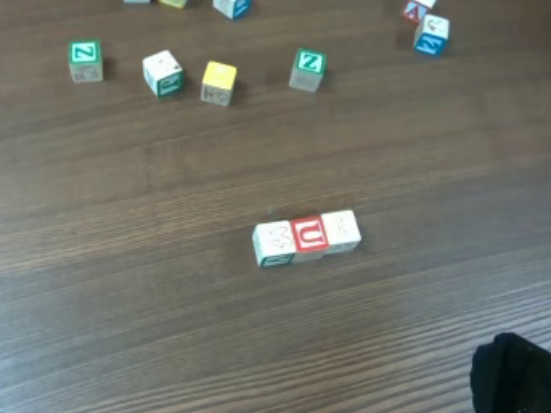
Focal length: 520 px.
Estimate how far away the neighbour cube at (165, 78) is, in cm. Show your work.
Real span ≈ 4.0 cm
Edges: (156, 55), (171, 93)
Span in the image = √((171 - 156)² + (93 - 55)²) = 41 px
Distance = focal length × real span / span in the image = 520 × 4.0 / 41 = 50.7 cm
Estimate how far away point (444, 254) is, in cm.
49.1
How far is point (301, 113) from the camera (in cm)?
55.2
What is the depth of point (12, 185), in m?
0.482
